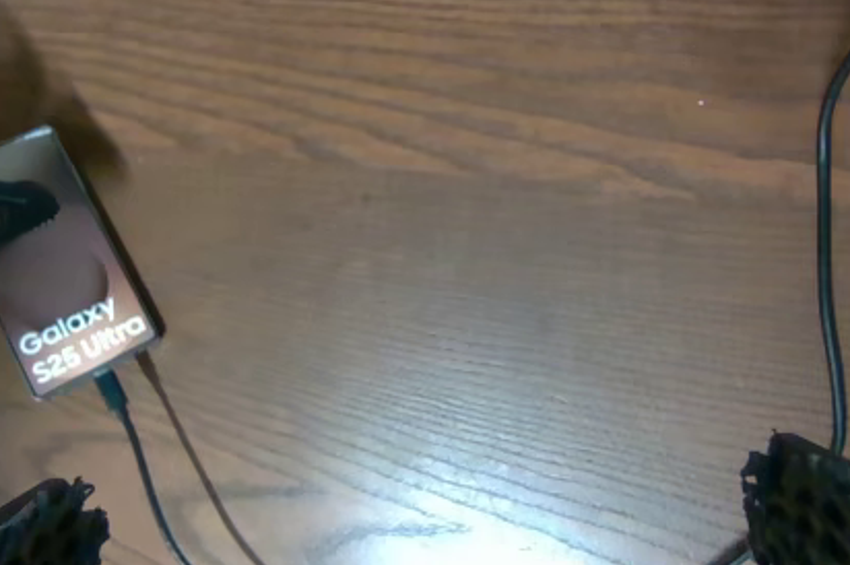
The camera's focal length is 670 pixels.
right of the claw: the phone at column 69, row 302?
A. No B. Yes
A. No
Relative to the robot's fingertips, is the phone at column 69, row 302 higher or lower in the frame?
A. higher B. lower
A. higher
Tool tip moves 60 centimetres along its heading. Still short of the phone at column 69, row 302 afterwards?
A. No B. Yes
A. No
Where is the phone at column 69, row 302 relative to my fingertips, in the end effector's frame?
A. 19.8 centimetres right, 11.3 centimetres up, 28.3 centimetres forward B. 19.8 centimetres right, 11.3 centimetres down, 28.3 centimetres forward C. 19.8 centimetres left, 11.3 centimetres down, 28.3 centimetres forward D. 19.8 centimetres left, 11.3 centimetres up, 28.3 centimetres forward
C. 19.8 centimetres left, 11.3 centimetres down, 28.3 centimetres forward
